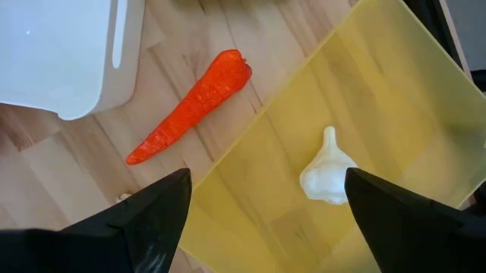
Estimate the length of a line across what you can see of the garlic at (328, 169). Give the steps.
Real size ≈ 6.1 cm
Edge pixels: (320, 200), (336, 140)
Size in pixels = √((336 - 320)² + (200 - 140)²) = 62 px
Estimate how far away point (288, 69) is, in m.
0.249
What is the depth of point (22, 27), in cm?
22.0
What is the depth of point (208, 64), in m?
0.242
